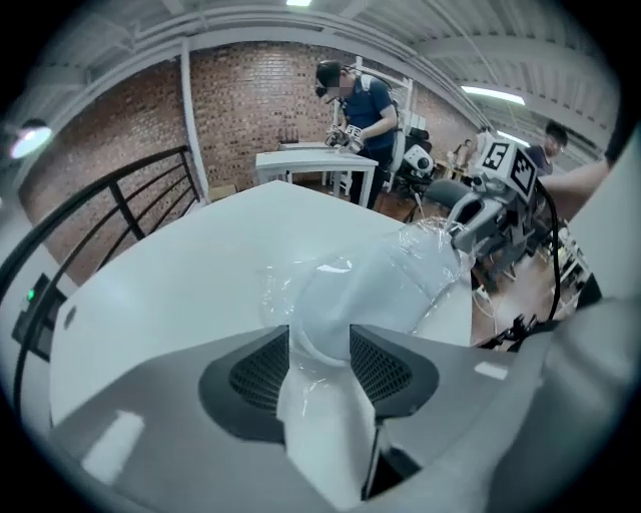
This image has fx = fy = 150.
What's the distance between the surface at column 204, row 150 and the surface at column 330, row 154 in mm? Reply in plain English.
The surface at column 204, row 150 and the surface at column 330, row 154 are 1970 mm apart.
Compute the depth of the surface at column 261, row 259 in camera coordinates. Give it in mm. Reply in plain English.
The distance between the lens and the surface at column 261, row 259 is 225 mm.
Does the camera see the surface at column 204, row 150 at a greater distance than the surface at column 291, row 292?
yep
